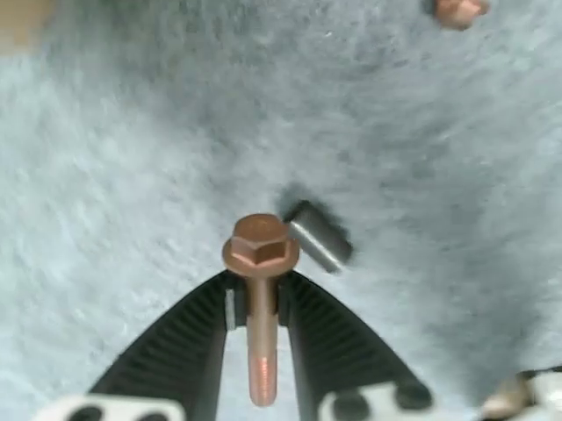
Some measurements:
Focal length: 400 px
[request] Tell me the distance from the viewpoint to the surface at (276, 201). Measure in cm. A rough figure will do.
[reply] 17 centimetres.
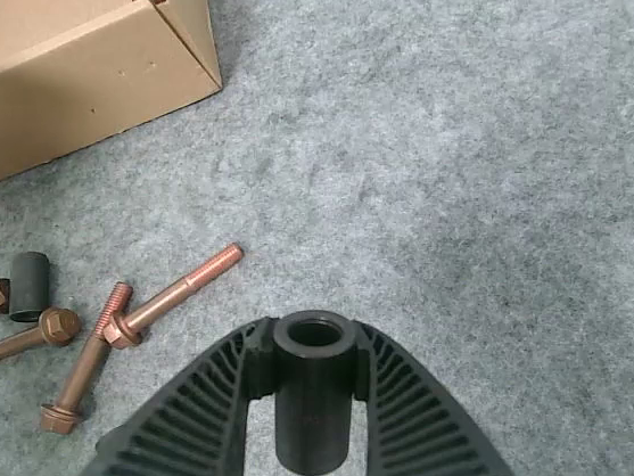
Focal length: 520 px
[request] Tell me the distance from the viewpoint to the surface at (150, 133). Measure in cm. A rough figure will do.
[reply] 30 centimetres.
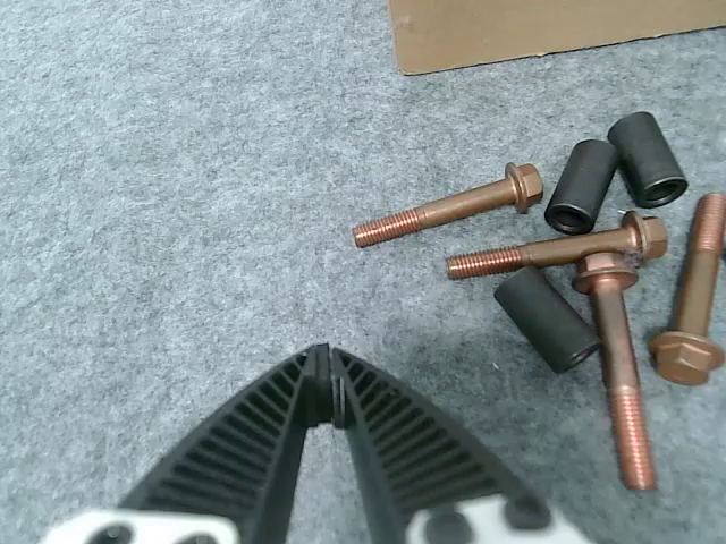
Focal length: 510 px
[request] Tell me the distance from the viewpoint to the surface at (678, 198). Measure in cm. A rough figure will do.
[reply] 17 centimetres.
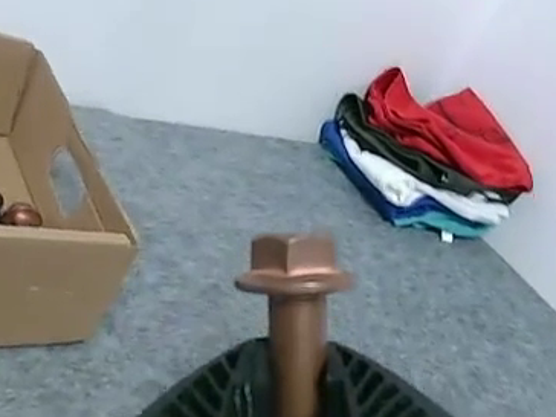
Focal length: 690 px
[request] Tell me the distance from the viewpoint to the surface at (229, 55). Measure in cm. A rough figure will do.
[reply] 60 centimetres.
